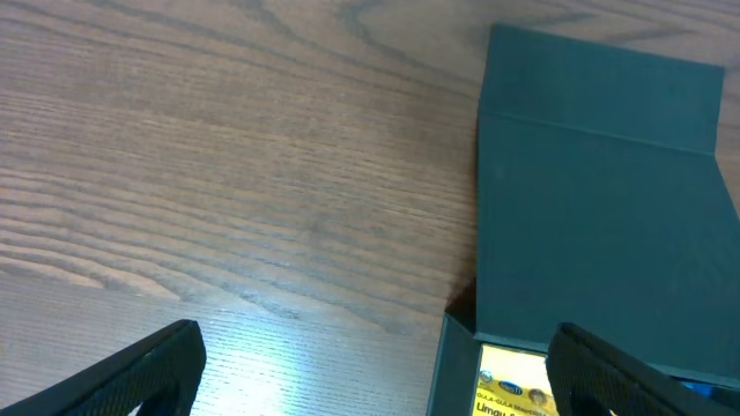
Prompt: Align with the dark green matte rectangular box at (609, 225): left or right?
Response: right

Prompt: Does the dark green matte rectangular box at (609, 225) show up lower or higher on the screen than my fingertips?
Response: higher

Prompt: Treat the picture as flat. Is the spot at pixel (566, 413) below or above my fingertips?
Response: below

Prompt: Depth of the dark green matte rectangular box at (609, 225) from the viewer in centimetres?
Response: 26.6

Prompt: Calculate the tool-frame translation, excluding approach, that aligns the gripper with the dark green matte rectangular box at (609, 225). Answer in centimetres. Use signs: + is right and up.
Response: 16.9, -5.6

